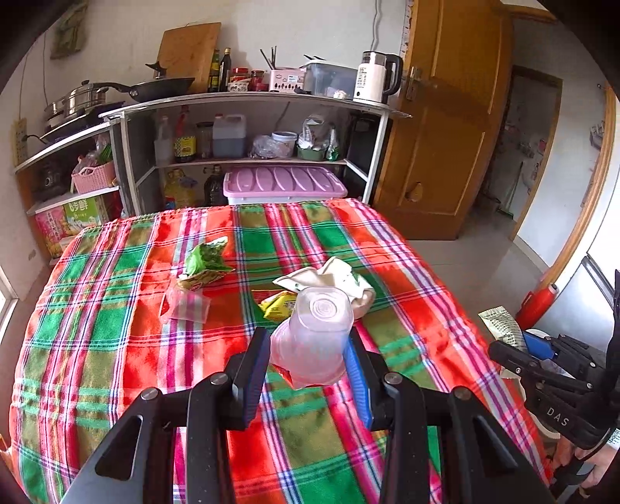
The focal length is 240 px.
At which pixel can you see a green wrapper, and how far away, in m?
[205,258], 0.233 m

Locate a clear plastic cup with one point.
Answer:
[314,333]

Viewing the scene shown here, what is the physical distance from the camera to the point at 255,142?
39.61 inches

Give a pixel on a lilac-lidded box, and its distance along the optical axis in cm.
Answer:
[285, 184], 97.5 cm

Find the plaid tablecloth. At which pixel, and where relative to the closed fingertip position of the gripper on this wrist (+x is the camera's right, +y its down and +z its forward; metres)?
(116, 330), offset (-0.198, 0.026, 0.053)

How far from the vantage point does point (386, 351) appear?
0.213 meters

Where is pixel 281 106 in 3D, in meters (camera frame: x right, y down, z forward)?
(-0.133, -0.861, 1.024)

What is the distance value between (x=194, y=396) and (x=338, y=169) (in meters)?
1.370

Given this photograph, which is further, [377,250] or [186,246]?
[377,250]

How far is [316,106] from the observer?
0.899m

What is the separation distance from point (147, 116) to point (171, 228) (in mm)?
941

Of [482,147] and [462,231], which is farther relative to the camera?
[462,231]

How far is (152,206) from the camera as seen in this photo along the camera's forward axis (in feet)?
3.213

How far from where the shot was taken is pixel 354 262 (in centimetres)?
31.4

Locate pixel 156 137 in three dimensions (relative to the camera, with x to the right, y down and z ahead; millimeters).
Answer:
(-699, -618, 810)

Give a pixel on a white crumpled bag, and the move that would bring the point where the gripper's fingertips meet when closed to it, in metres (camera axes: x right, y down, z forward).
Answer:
(333, 279), offset (0.030, -0.025, 0.136)

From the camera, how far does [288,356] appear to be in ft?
0.374

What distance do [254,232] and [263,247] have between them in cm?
3.8

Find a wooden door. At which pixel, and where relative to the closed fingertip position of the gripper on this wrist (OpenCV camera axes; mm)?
[446, 136], offset (728, -743, 814)

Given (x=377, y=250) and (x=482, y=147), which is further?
(x=482, y=147)

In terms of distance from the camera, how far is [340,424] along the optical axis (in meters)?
0.158

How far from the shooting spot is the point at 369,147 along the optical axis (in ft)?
3.325

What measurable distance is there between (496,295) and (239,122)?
1712 millimetres
